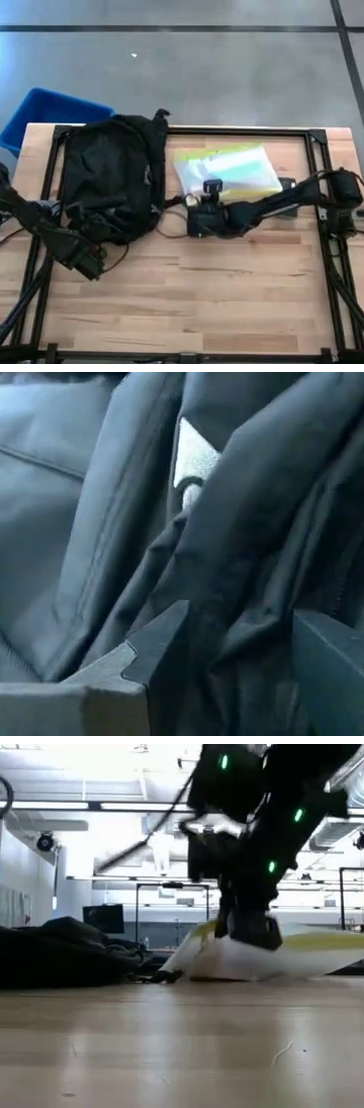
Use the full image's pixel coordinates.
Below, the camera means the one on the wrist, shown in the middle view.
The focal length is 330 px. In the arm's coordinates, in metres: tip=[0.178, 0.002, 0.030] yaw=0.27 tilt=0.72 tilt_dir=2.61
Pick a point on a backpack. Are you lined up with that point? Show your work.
Backpack: at (288, 504)
Going straight down, the gripper lands at: (239, 613)
Gap right in the picture ≈ 0.021 m
Gap up in the picture ≈ 0.031 m
Picture right, in the arm's axes = (cos(yaw), sin(yaw)) = (cos(0.27), sin(0.27)) = (0.964, 0.267)
Picture up, in the arm's axes = (-sin(yaw), cos(yaw)) = (-0.267, 0.964)
Move = gap right × picture right + gap up × picture up = 0.021 × (0.964, 0.267) + 0.031 × (-0.267, 0.964) = (0.012, 0.035) m
Target = tip + move = (0.178, 0.002) + (0.012, 0.035) = (0.190, 0.037) m
Length of the move = √(0.012² + 0.035²) = 0.037 m
Lined up (within 0.02 m)? 0.037 ≥ 0.02, so no
